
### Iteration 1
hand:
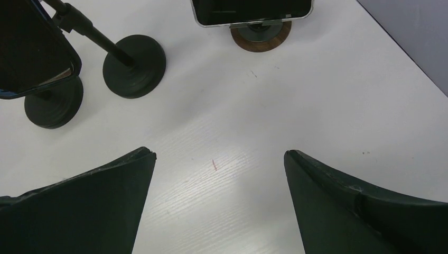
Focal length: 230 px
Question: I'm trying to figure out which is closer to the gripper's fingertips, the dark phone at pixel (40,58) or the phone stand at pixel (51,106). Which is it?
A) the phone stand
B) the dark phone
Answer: B


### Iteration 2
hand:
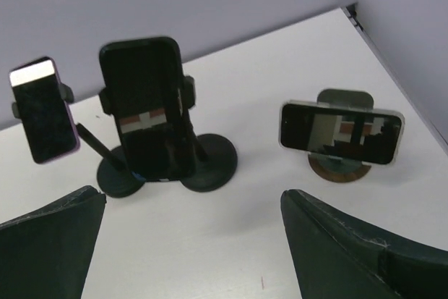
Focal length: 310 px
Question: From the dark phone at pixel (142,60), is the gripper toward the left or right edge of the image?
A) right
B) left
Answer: A

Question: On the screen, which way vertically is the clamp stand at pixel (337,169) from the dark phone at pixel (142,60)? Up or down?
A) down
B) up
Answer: A


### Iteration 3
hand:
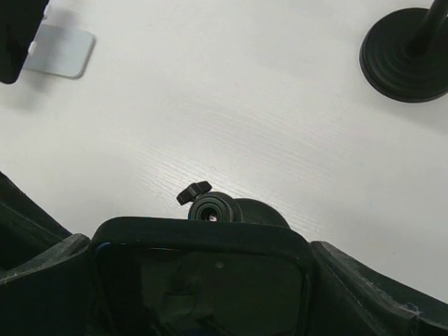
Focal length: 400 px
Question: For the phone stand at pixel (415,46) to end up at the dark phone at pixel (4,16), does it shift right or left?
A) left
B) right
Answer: A

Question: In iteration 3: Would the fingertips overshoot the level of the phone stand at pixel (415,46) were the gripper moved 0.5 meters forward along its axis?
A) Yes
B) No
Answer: A

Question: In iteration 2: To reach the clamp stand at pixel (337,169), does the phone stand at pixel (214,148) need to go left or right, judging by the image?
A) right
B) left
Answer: A

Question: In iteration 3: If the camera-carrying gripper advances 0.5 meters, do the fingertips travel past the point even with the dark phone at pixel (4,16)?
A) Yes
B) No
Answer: A

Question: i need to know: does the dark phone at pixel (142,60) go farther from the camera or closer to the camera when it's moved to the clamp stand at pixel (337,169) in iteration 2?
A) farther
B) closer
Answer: A

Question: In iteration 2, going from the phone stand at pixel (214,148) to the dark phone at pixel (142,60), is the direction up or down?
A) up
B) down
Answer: A

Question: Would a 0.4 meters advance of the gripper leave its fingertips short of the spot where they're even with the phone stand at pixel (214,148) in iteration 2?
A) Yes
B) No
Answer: B

